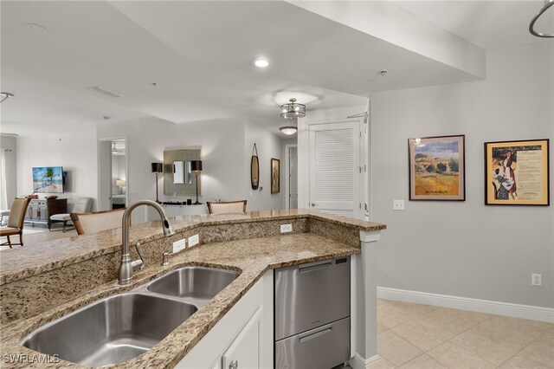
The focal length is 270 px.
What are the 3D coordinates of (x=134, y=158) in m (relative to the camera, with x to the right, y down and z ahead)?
(-3.09, -0.55, 5.86)

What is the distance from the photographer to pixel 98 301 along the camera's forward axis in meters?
1.07

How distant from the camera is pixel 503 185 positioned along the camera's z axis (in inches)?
102

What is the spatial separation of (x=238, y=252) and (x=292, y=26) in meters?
1.52

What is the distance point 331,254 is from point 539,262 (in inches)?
89.1

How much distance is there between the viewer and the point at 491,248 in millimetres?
2682

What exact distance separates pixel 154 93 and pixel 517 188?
14.5 ft

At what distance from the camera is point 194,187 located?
5414 mm

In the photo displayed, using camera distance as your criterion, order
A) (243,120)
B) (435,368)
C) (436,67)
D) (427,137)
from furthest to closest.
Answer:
(243,120) > (427,137) > (436,67) > (435,368)

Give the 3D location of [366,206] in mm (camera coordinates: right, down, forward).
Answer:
(1204, 297, 3625)

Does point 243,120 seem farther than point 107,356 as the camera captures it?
Yes

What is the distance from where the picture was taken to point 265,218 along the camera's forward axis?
223cm

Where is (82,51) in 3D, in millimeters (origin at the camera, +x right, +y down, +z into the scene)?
(-1816, -1242, 2520)

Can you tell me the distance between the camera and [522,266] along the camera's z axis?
258cm

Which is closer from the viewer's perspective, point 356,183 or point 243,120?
point 356,183

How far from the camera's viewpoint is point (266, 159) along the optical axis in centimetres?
625

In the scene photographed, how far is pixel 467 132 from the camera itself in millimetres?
2725

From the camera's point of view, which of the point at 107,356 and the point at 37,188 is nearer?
the point at 107,356

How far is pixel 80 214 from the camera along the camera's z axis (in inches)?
81.3

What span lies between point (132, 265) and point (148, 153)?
5071mm

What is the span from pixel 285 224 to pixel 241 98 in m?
2.36

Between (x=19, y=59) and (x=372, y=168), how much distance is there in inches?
148

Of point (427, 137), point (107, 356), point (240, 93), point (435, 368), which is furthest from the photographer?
point (240, 93)
